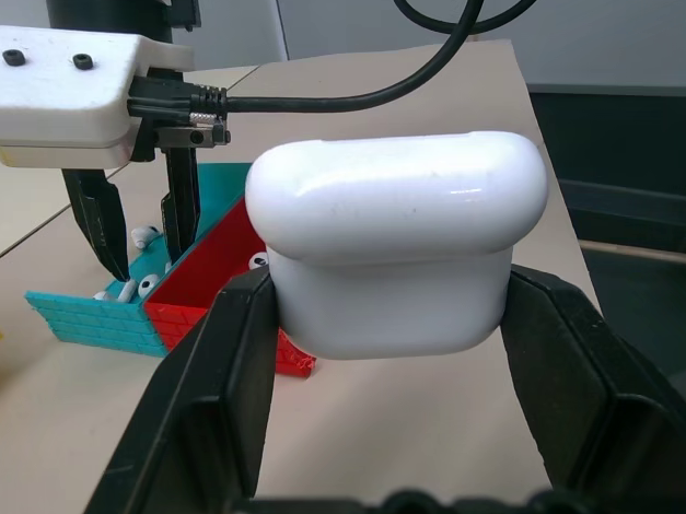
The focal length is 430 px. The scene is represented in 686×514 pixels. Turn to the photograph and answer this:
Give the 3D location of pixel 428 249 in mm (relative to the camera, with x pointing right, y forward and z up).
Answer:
(14, 72, 1)

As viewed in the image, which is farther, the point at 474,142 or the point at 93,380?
the point at 93,380

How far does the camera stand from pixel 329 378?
17.5cm

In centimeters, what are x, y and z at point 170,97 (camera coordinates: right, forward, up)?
(-5.5, 13.6, 5.1)

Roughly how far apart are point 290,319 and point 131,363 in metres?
0.142

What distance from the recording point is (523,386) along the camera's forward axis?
0.275 feet

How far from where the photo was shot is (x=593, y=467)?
64mm

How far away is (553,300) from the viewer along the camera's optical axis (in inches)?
2.99

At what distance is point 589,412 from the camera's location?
0.062 meters

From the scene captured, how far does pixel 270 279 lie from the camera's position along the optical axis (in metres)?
0.089

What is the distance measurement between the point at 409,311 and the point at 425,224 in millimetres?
24

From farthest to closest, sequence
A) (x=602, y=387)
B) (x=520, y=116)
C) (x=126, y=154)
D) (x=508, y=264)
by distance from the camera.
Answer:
(x=520, y=116) > (x=126, y=154) > (x=508, y=264) > (x=602, y=387)

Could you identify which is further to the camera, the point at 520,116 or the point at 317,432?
the point at 520,116

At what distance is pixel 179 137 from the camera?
168 millimetres

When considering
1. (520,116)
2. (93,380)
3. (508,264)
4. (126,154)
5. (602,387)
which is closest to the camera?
(602,387)

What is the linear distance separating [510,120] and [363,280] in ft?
1.106

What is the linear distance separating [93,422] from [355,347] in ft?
0.466

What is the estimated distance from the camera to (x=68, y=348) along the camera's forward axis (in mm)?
210

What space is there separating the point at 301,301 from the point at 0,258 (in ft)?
1.022

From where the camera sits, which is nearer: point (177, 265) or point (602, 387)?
point (602, 387)

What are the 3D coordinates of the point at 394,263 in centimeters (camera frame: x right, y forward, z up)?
(1.0, 8.0, -0.1)

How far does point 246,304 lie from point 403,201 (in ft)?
0.110

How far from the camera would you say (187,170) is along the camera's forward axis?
204 millimetres
